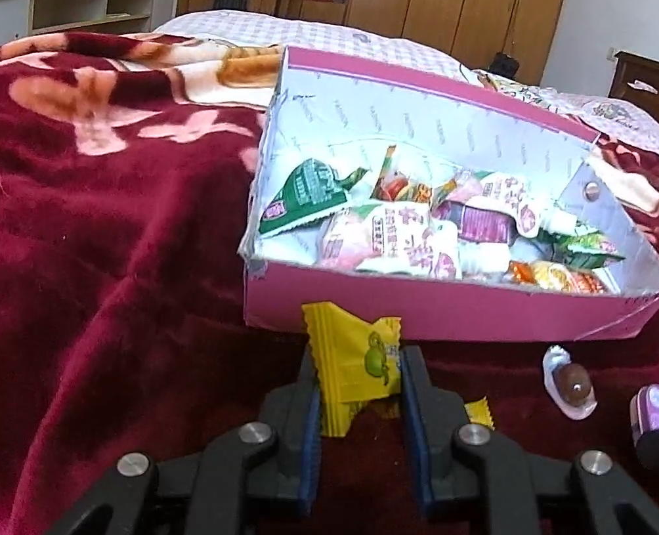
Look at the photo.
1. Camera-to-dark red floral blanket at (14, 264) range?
15.6 cm
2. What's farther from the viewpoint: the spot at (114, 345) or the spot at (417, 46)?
the spot at (417, 46)
